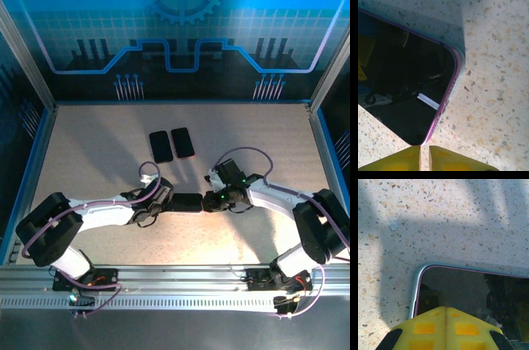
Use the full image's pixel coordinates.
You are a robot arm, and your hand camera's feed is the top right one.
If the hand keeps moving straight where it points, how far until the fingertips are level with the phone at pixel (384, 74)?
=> 5.3 cm
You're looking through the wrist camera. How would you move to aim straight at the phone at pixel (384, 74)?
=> Left by 3.1 cm, then up by 2.9 cm
